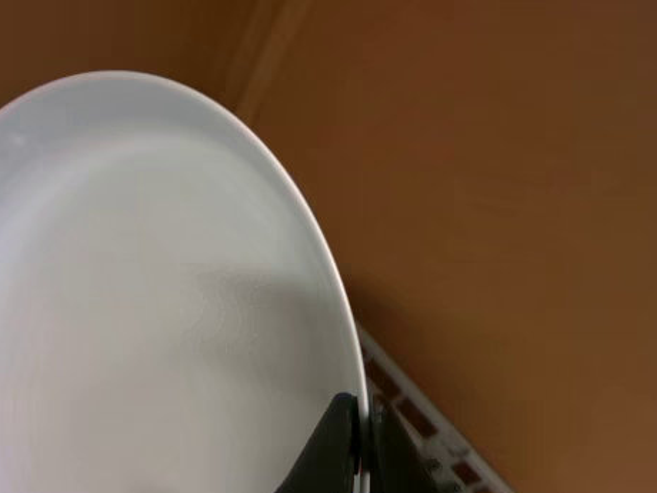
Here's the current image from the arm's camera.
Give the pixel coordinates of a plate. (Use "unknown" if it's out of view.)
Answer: column 120, row 303
